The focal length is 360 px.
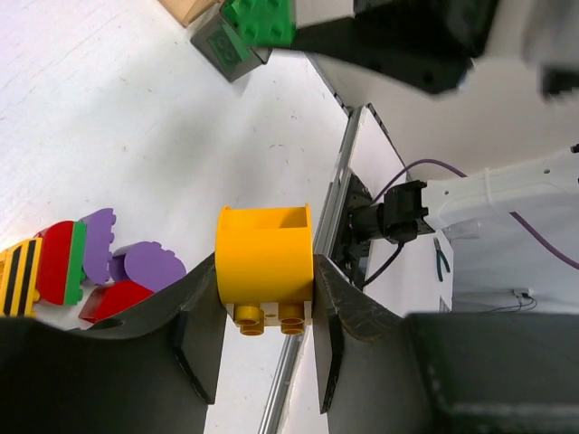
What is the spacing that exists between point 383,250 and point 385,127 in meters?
0.299

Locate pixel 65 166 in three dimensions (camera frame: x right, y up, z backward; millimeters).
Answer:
(-187, 46, -303)

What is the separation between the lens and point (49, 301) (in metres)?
0.251

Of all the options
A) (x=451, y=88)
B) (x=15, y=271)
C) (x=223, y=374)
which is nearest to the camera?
(x=451, y=88)

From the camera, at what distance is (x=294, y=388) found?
1.528 feet

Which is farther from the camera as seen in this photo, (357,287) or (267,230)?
(357,287)

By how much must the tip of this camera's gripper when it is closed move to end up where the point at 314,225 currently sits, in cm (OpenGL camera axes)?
(5.6, 0.8, -42.1)

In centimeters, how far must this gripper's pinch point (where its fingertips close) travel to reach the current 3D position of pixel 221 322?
3.5

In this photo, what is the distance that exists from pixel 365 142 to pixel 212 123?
1.346ft

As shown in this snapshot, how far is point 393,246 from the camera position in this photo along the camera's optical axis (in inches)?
30.43

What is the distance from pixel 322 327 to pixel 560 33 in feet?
0.473

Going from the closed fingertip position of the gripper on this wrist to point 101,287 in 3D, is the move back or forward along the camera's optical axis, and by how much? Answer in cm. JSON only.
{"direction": "forward", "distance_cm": 14.5}

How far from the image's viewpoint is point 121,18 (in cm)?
36.9

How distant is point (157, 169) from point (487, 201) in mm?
421

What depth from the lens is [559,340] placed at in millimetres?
32

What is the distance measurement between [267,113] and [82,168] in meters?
0.287

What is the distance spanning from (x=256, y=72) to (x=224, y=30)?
0.120 metres

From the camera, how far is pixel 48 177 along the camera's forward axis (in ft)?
0.956

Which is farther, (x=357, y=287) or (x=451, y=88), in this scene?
(x=357, y=287)

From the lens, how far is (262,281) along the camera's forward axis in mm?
117

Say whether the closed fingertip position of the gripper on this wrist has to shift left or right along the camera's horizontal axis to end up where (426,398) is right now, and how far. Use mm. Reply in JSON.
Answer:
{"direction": "right", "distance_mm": 20}

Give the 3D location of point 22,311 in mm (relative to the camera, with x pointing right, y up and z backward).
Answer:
(-177, -62, -238)

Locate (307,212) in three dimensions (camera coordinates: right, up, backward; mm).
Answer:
(9, 3, -130)

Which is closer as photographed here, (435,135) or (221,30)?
(221,30)

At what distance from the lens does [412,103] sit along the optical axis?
762 millimetres

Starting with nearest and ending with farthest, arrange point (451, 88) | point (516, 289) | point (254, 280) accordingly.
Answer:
point (254, 280) → point (451, 88) → point (516, 289)

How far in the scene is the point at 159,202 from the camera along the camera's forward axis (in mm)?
366
